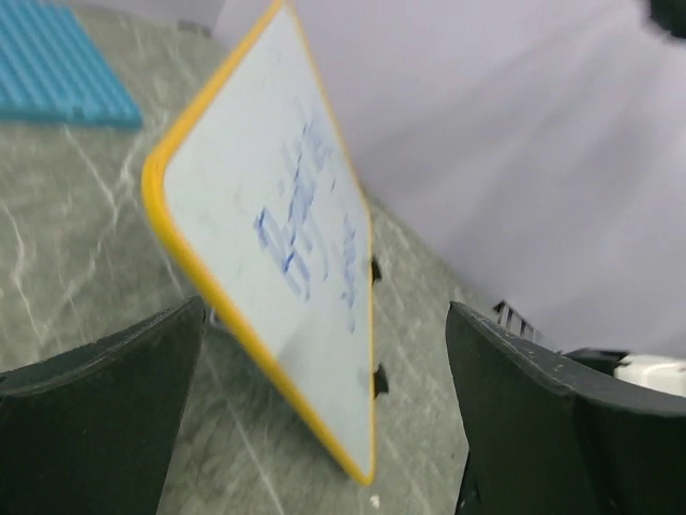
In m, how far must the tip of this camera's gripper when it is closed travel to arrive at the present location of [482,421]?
0.064

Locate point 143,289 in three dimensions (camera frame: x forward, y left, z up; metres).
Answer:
(0.330, 0.157, -0.023)

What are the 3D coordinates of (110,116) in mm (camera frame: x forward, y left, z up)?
(415, 230, 144)

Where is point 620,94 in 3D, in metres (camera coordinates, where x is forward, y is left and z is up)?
(0.549, -0.369, 0.219)

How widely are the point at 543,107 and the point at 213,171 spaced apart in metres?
0.556

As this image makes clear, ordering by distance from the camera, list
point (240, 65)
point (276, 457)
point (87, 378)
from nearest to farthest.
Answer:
point (87, 378) → point (240, 65) → point (276, 457)

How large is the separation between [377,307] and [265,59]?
30.1cm

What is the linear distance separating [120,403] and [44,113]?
1.277ft

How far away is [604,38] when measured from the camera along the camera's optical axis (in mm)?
537

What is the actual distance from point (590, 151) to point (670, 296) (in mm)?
249

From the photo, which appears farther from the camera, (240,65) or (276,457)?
(276,457)

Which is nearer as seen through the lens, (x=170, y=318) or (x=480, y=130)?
(x=170, y=318)

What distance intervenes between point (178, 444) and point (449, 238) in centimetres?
55.0

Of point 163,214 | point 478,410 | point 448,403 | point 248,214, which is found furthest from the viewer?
point 448,403

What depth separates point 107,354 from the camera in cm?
9.1

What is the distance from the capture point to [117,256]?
335mm

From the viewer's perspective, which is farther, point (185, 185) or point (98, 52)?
point (98, 52)

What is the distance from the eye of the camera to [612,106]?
55.8 cm

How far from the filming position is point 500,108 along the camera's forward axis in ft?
2.012

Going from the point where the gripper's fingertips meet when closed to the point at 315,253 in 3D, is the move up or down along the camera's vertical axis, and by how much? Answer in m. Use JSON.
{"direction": "up", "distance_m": 0.022}

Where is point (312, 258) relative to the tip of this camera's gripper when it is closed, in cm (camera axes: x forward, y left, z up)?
(14.8, 1.5, 1.9)

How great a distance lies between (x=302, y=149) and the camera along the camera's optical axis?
1.097 ft

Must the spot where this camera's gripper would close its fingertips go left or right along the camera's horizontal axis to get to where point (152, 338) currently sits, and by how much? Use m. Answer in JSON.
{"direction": "left", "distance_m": 0.042}

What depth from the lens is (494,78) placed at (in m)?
0.603

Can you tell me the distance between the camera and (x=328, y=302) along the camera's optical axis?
0.310m

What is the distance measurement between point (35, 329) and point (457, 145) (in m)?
0.585

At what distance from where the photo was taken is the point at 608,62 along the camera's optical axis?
0.543m
